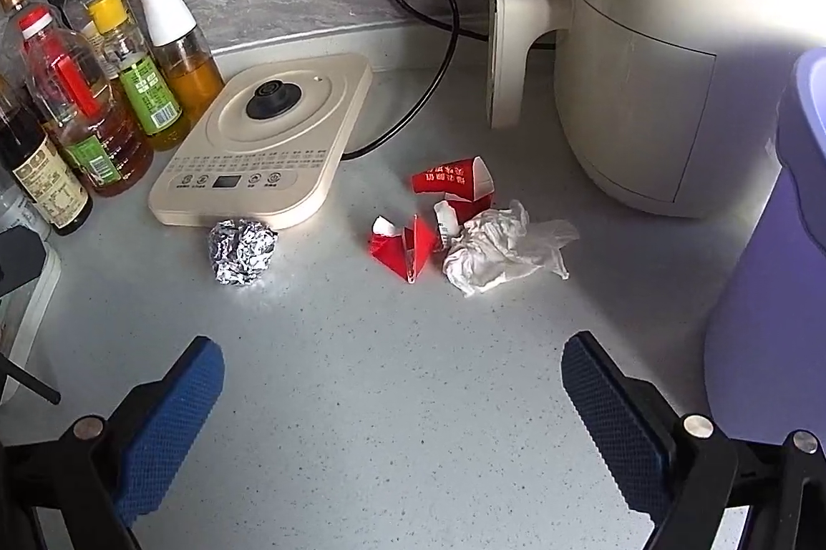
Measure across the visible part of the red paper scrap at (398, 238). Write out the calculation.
Real span ≈ 4.1 cm
Opposite edges: (375, 221), (427, 259)
Span in the image = sqrt((427 - 375)^2 + (259 - 221)^2) = 64 px
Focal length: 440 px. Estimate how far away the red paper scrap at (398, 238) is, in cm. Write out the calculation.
Distance from the camera = focal length * real span / span in the image = 440 * 4.1 / 64 = 28.2 cm
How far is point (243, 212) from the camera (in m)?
0.310
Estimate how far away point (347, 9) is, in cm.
42.6
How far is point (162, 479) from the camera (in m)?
0.071
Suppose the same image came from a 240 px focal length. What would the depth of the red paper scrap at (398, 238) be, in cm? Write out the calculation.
Distance from the camera = focal length * real span / span in the image = 240 * 4.1 / 64 = 15.4 cm
